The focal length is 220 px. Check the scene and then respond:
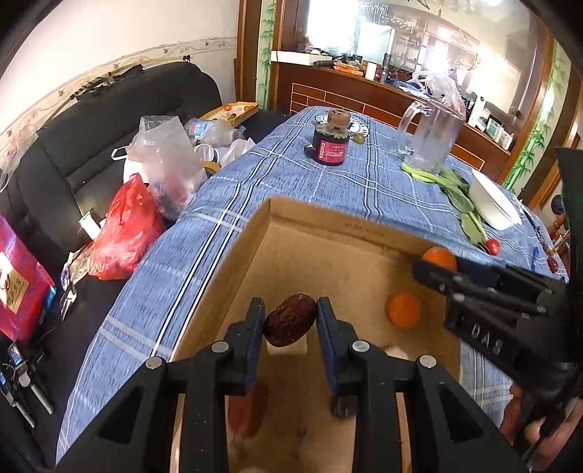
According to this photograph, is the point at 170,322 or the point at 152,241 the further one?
the point at 152,241

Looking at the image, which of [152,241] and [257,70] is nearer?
[152,241]

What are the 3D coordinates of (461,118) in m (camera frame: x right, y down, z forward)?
(0.313, -0.232, 0.269)

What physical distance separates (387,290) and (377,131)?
0.428m

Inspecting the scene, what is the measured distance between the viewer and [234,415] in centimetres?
11.1

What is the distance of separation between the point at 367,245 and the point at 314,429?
0.608 feet

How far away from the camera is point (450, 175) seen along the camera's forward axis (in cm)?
35.6

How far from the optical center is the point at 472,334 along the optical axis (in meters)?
0.071

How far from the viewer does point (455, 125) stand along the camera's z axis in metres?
0.273

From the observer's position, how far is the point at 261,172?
297mm

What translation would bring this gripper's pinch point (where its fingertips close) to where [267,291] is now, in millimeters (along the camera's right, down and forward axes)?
(-21, 7, 66)

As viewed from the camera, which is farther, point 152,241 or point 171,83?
point 171,83

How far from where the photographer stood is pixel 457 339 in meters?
0.142

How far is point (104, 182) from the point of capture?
1.963ft

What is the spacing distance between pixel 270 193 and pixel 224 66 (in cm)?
136.5

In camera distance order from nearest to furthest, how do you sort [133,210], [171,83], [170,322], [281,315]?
[281,315]
[170,322]
[133,210]
[171,83]

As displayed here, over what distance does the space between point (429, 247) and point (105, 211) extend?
37.75 inches

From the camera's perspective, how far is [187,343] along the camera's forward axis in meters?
0.130

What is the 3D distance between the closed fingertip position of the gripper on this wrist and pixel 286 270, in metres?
0.082

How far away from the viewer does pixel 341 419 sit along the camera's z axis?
13.0 centimetres

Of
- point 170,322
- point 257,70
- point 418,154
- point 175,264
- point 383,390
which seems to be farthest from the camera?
point 257,70

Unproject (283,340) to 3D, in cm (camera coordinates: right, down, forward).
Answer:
(-0.4, 5.0, 10.9)

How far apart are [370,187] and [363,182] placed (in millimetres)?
13

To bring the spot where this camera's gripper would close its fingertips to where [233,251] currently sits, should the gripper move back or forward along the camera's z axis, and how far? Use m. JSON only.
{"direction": "forward", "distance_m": 0.048}

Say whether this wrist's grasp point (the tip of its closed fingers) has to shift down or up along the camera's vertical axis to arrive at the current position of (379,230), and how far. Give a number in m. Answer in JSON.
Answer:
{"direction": "up", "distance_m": 0.050}

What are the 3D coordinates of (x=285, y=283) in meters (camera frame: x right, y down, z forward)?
(-0.005, 0.036, 0.203)
